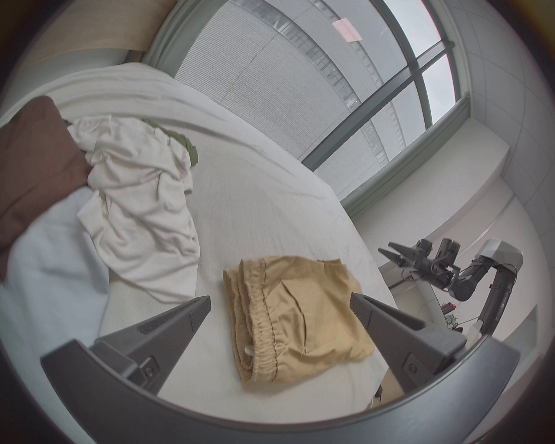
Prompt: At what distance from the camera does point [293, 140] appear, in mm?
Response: 1248 mm

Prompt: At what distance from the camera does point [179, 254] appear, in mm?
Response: 164 mm

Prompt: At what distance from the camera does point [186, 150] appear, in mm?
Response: 245 mm

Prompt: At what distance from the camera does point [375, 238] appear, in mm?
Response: 1704 mm

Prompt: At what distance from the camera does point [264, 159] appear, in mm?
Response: 601 mm

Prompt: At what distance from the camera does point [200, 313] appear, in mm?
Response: 76 mm

